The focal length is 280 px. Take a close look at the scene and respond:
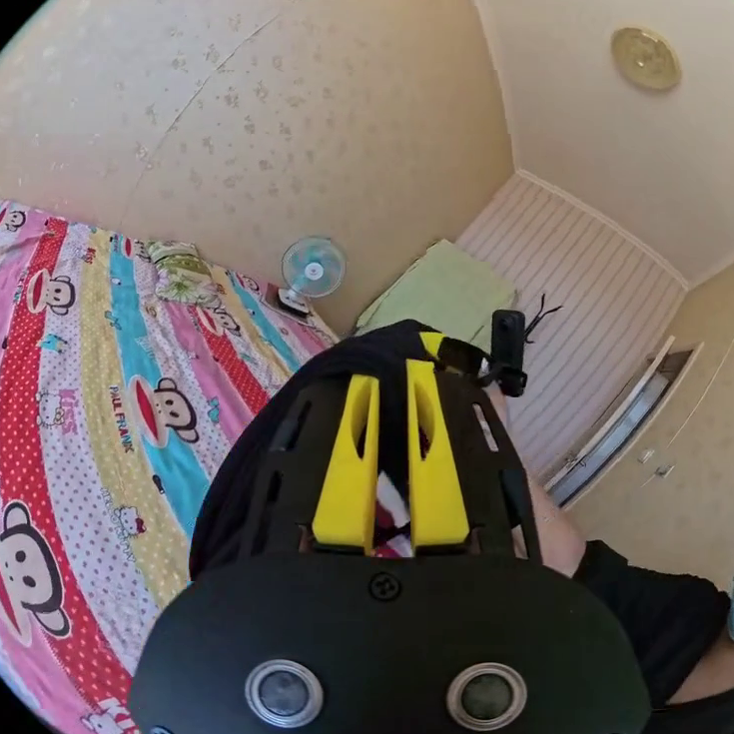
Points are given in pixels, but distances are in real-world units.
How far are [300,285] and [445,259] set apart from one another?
1595 millimetres

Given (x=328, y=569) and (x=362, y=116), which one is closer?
(x=328, y=569)

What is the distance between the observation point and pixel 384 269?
2489mm

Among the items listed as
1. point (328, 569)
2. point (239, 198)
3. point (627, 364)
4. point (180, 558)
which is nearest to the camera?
point (328, 569)

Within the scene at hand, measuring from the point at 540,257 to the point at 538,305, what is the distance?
503mm

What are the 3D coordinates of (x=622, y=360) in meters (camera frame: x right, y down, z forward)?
(2.269, -0.068, 1.850)

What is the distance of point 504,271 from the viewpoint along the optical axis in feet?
8.370

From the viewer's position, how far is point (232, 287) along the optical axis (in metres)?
1.361

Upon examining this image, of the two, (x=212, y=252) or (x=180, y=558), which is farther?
(x=212, y=252)

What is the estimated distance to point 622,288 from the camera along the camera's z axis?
1836mm

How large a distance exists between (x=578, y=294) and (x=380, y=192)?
2.003 metres

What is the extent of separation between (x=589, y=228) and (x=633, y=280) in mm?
668

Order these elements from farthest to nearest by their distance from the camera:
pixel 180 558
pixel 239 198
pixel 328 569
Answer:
1. pixel 239 198
2. pixel 180 558
3. pixel 328 569

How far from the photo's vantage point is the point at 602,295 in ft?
6.456

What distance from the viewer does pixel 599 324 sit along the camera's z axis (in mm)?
1994

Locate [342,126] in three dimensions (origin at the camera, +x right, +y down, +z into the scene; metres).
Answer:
(-0.187, -1.394, 1.291)

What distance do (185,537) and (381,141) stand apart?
2127 millimetres

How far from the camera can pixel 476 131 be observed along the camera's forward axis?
1775 mm

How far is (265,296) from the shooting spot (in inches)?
61.59

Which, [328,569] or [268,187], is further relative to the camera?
[268,187]

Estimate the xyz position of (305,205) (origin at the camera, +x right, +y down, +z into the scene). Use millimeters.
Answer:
(-404, -995, 1570)

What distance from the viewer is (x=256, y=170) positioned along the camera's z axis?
1230 mm

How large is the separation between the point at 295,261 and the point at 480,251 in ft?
6.728
